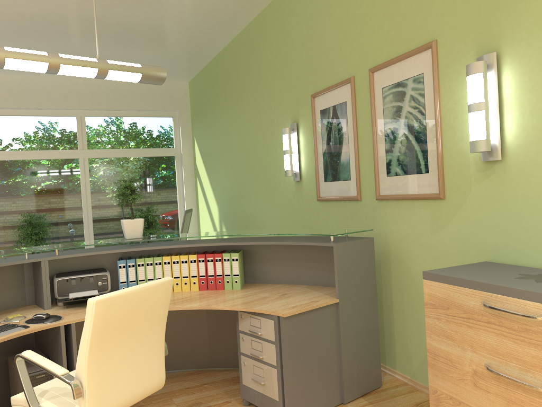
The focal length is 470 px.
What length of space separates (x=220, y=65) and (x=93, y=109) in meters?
2.54

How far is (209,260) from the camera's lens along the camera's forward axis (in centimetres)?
364

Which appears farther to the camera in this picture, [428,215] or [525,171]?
[428,215]

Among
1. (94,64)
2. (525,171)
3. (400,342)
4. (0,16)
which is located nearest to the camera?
(525,171)

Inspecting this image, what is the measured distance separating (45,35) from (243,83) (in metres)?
2.45

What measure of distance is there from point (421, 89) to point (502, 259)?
3.93 feet

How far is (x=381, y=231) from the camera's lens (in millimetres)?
3578

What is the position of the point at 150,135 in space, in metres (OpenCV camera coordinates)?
(-2.13, -1.19, 8.30)

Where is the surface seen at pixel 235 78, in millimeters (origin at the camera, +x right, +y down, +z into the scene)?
(-468, -1656, 6236)

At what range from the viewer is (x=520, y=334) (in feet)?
6.47

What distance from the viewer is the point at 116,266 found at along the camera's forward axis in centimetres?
381

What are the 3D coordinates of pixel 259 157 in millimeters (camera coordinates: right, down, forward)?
(-144, -561, 5682)

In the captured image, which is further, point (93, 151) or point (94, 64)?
point (93, 151)

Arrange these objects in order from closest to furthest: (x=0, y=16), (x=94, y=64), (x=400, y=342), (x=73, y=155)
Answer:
(x=94, y=64) < (x=400, y=342) < (x=0, y=16) < (x=73, y=155)

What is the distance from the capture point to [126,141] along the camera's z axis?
320 inches

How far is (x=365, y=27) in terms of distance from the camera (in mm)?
3592

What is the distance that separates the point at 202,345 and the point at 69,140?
525cm

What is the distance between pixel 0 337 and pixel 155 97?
20.1ft

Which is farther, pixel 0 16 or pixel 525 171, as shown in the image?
pixel 0 16

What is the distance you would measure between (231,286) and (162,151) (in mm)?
5265

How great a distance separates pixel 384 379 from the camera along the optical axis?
3492mm

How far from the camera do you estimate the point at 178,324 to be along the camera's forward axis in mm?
3905

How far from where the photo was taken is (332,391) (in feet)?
10.1
